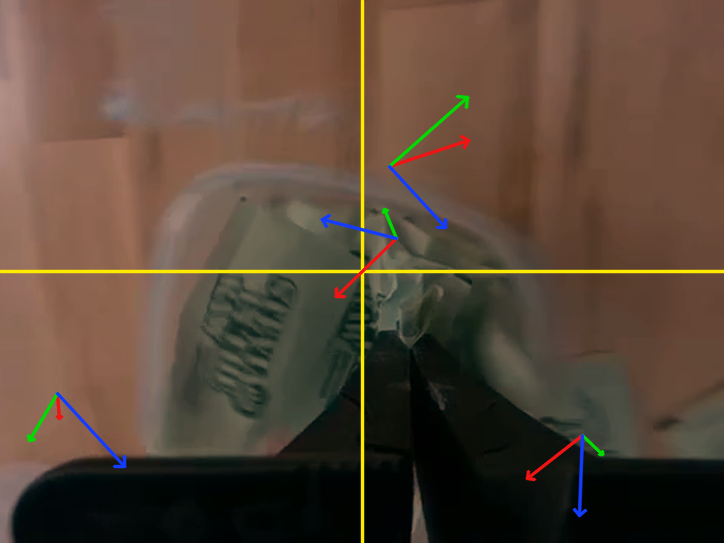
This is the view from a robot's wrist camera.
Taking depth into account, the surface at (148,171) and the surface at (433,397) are 133 mm apart.
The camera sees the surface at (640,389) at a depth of 141 mm.
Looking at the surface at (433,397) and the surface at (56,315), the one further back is the surface at (56,315).
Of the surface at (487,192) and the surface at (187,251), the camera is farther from the surface at (187,251).
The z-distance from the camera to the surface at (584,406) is 144 mm.
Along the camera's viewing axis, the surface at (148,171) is 166 mm out.
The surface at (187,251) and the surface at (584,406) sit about 136 mm from each other.
